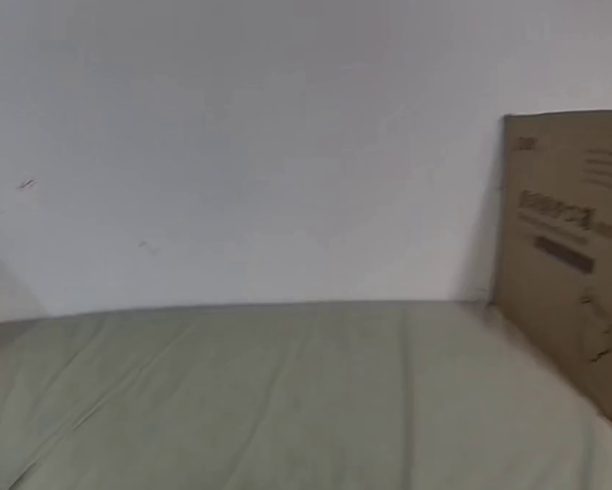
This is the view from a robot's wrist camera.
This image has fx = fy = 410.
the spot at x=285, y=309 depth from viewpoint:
39.6 inches
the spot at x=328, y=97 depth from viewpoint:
38.8 inches
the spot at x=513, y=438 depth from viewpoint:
20.0 inches
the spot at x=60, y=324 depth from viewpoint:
37.3 inches
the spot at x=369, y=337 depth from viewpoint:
33.0 inches
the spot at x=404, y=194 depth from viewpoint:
41.0 inches
